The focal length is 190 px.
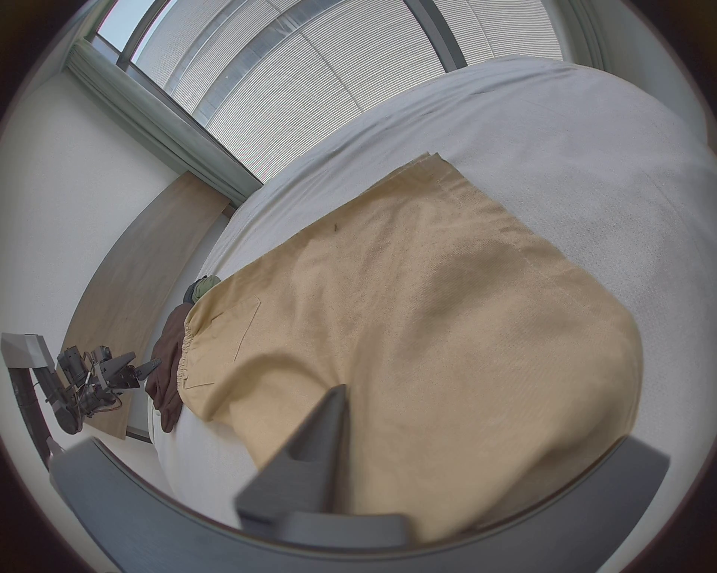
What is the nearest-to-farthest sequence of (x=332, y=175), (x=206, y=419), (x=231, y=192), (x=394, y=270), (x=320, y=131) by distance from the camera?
(x=394, y=270) < (x=206, y=419) < (x=332, y=175) < (x=320, y=131) < (x=231, y=192)

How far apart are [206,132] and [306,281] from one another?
1.457m

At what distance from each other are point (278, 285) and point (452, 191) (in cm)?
23.5

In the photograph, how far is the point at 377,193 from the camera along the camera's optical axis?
0.738 feet

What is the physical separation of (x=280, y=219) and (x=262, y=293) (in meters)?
0.214

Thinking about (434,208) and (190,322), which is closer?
(434,208)

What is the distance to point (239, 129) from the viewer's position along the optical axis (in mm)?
857

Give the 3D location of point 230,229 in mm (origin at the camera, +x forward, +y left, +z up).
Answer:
(882, 665, 298)

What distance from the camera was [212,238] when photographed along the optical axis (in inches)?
40.94

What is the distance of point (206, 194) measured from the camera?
3.328ft

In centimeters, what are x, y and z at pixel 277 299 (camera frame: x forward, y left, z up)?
(23.5, 10.1, -1.6)

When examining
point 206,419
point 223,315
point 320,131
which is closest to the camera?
point 206,419

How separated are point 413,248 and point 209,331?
1.054 feet

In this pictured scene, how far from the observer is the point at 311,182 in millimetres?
422

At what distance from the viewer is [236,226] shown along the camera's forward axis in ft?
2.618

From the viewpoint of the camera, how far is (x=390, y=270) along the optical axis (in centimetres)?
15.4

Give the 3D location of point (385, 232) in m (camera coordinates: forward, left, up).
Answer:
(0.188, -0.027, 0.054)

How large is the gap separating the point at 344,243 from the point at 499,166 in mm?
180

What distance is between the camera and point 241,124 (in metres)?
0.833

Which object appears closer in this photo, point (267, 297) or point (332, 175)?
point (267, 297)

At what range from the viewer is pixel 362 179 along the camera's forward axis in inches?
10.91

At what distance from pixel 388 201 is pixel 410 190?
2.8cm

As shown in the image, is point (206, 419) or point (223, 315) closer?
point (206, 419)
